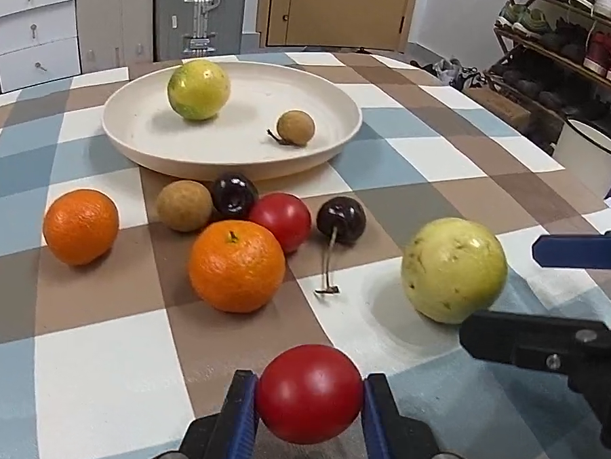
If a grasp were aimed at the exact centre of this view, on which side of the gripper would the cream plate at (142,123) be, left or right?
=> left
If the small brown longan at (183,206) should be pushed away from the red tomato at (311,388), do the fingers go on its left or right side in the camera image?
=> right
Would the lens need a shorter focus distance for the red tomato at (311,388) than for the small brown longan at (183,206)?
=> yes
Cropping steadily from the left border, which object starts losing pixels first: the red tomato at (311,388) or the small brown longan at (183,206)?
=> the small brown longan
